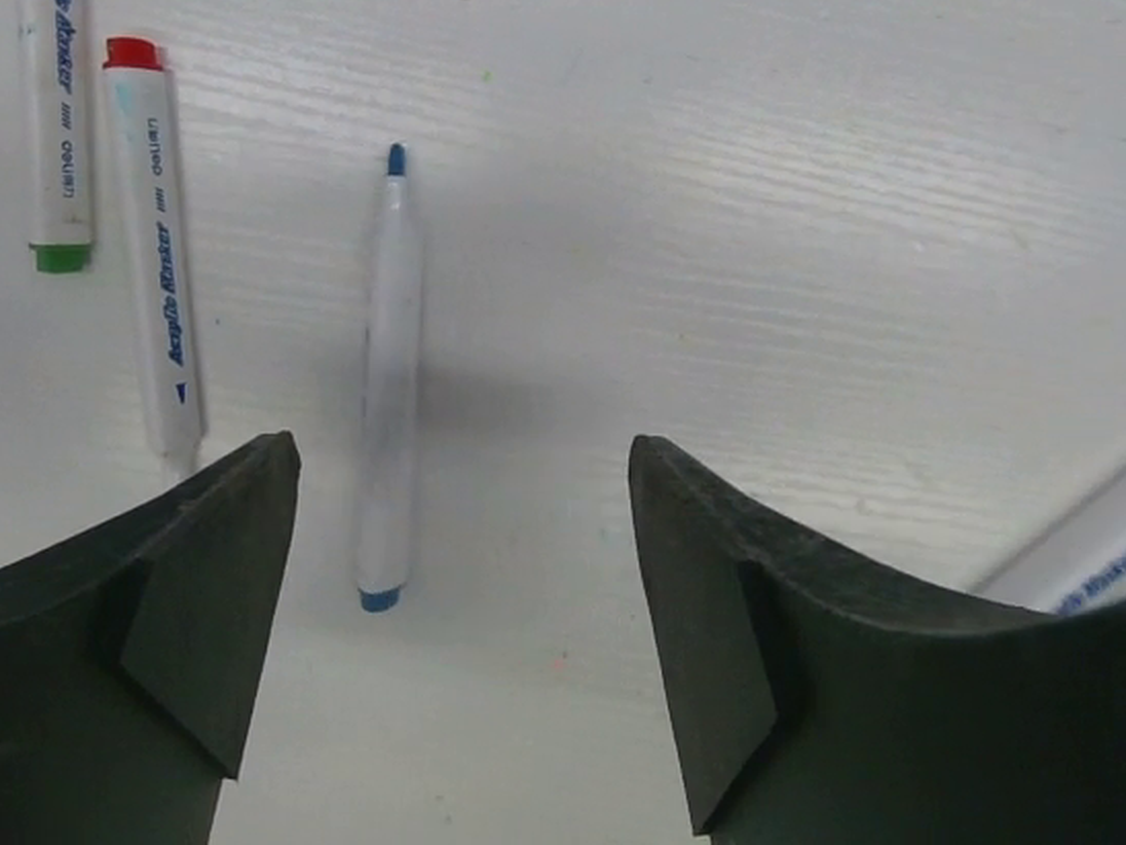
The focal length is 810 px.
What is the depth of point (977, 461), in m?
0.202
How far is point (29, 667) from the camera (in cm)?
6.5
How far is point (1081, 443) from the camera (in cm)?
20.2
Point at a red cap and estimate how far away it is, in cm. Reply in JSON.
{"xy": [126, 52], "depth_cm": 17.3}
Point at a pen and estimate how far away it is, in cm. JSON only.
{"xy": [387, 494], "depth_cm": 19.9}
